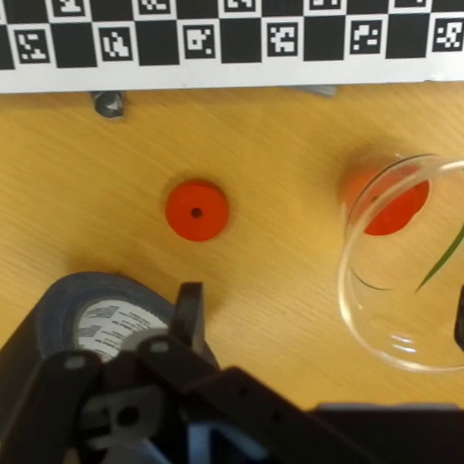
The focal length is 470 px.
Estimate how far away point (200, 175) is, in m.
0.276
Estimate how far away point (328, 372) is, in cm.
34.1
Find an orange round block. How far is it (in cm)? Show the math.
Pixel: (196, 200)
Edge pixels: (165, 211), (228, 211)
Size in pixels = 228 - 165 = 63 px
Actual size: about 3.6 cm
Depth = focal length * actual size / size in pixels = 470 * 3.6 / 63 = 26.9 cm
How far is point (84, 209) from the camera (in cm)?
28.4
